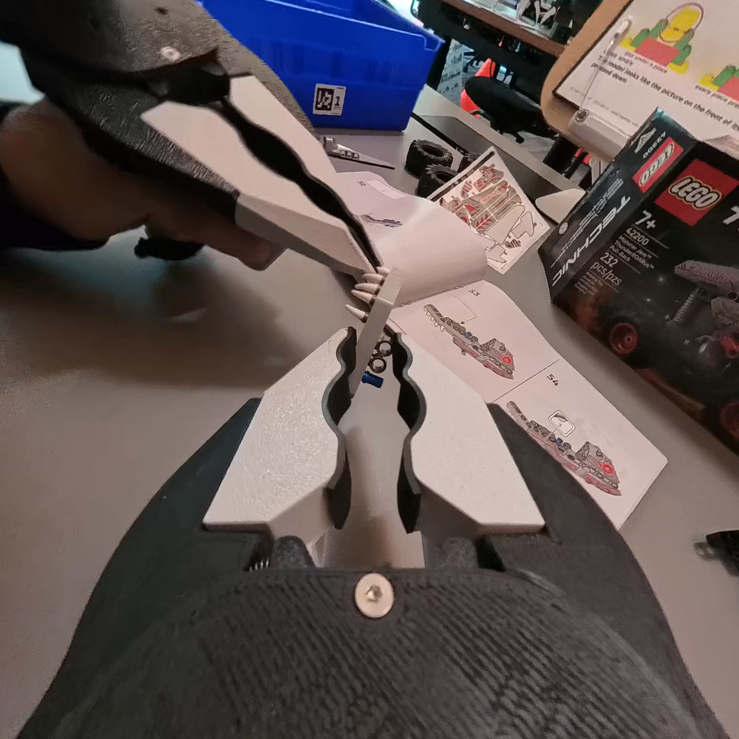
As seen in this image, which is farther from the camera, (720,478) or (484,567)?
(720,478)

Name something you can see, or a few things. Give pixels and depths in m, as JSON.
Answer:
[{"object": "blue pin", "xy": [372, 379], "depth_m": 0.149}, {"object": "grey Lego beam", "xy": [378, 313], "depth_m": 0.138}]

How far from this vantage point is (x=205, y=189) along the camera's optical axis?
0.407ft

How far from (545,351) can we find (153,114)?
276mm

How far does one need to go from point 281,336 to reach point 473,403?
0.489 feet

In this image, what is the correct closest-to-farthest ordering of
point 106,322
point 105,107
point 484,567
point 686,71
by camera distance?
point 484,567 < point 105,107 < point 106,322 < point 686,71

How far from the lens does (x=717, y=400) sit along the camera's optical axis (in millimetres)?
248

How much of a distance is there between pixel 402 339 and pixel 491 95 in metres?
2.382

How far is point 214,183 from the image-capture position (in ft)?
0.400

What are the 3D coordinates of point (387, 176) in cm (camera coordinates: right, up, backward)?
(2.1, 22.4, -38.0)

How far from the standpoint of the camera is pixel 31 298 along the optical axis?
0.601 ft

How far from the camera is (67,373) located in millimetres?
165

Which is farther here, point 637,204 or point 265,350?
point 637,204

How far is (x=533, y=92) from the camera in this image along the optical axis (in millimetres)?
1898

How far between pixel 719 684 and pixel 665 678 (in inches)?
7.89

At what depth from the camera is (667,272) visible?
24.0 cm

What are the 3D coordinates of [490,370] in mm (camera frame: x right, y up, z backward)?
(88, 0, -238)

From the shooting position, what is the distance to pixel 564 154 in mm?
720
